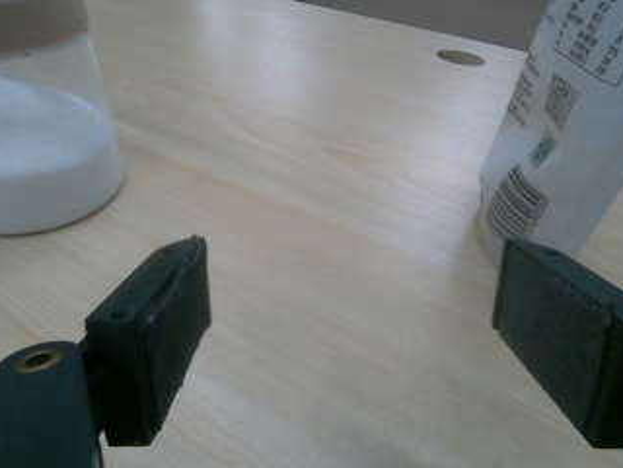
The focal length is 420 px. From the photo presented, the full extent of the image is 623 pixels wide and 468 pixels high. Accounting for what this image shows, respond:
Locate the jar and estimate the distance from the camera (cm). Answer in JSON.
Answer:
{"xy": [4, 127], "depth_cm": 15.5}

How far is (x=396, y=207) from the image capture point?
8.74 inches

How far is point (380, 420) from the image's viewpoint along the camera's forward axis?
0.133 meters

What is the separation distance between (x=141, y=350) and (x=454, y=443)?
10.6 cm

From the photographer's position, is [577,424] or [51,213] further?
[51,213]

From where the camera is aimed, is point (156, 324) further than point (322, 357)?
No

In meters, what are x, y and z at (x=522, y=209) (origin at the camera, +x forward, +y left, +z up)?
(0.167, -0.084, 0.010)

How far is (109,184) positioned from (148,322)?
0.515ft

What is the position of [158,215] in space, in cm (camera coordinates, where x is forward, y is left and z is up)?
(20.3, 7.3, 0.9)

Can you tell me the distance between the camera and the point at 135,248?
0.184m

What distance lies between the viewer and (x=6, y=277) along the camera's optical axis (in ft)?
0.548

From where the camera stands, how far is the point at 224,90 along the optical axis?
32.3 cm

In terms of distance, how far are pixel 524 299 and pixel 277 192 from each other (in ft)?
0.508

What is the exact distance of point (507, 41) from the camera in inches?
55.48

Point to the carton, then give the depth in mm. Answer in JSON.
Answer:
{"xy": [585, 117], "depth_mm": 137}

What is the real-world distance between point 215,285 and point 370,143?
6.02 inches

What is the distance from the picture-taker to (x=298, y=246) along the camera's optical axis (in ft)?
0.634

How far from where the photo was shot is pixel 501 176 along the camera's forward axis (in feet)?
0.606
